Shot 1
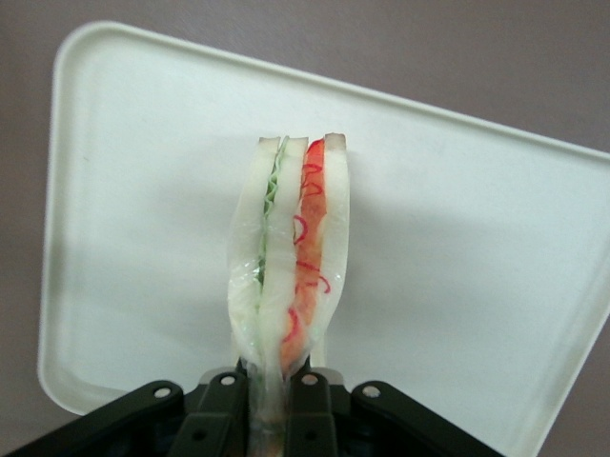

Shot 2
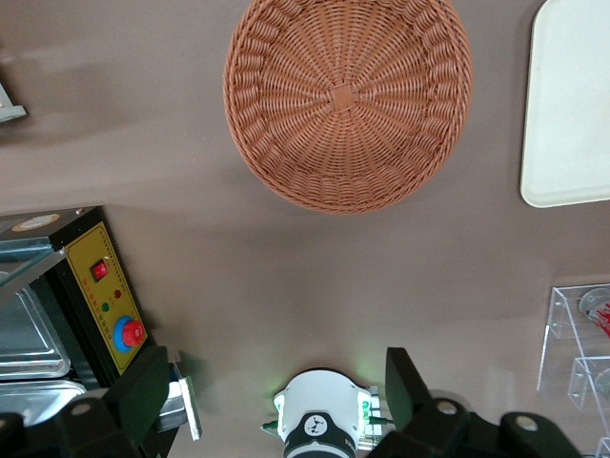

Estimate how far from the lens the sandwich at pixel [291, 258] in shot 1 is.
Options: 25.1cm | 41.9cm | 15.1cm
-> 15.1cm
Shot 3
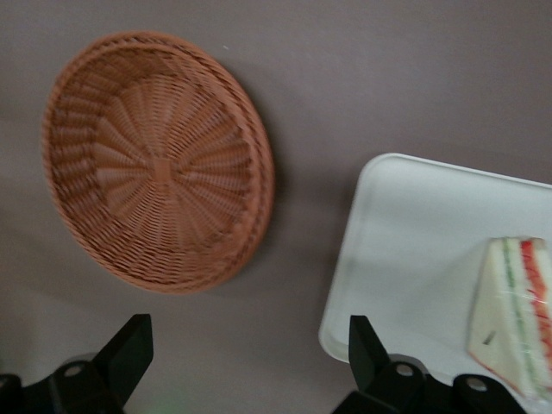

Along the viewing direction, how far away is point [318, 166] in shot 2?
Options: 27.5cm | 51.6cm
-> 51.6cm
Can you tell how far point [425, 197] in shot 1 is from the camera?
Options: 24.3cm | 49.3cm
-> 24.3cm
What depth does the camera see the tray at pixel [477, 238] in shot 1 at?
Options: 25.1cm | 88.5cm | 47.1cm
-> 25.1cm
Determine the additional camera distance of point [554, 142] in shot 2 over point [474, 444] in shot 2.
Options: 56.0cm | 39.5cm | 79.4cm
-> 39.5cm
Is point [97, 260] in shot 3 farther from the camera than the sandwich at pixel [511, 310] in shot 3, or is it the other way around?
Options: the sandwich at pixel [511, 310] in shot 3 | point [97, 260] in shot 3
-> point [97, 260] in shot 3
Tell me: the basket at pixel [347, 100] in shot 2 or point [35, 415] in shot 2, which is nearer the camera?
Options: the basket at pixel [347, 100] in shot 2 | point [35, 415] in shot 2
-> the basket at pixel [347, 100] in shot 2
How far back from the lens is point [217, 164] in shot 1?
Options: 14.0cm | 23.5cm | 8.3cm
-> 23.5cm
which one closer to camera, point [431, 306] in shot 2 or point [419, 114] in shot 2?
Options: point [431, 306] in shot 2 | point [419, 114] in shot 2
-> point [419, 114] in shot 2
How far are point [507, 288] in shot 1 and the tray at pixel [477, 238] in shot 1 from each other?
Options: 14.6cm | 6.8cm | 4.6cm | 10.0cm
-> 4.6cm
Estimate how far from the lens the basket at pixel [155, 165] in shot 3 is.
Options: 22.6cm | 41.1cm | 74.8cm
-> 41.1cm
